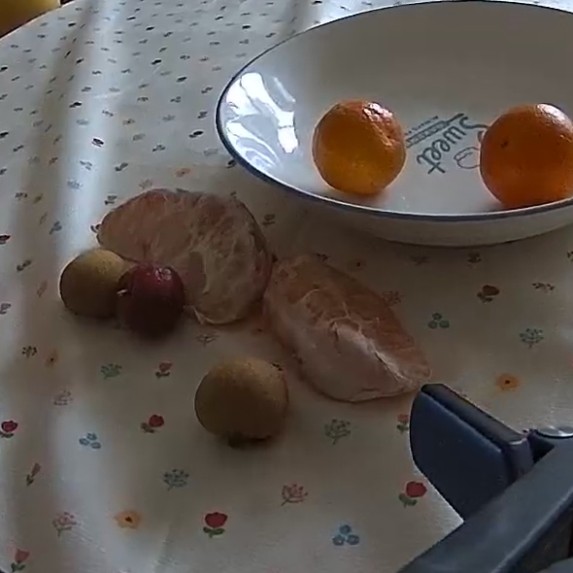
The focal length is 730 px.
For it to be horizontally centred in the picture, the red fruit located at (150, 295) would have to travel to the right.
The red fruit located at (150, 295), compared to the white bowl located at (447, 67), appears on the left side in the image.
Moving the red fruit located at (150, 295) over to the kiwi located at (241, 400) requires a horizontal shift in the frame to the right.
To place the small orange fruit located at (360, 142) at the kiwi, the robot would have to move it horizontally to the left in the image.
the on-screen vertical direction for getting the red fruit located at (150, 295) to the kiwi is down
